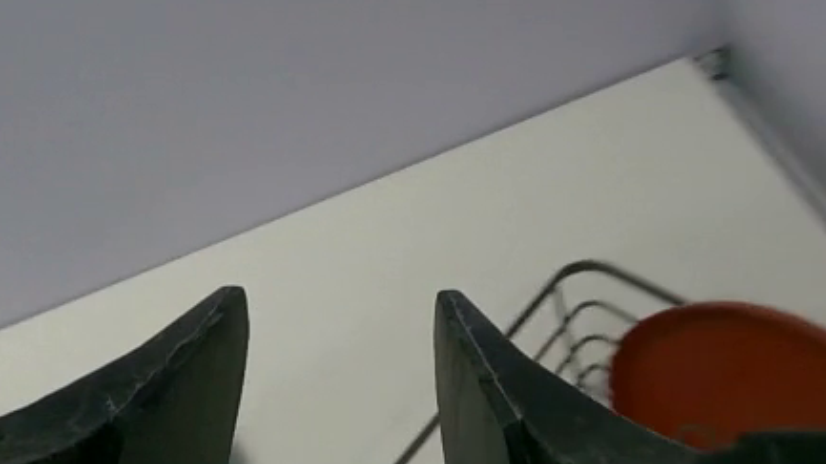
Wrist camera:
Robot, how far are your fingertips from the red-orange plate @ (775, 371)? (in cm) 29.6 cm
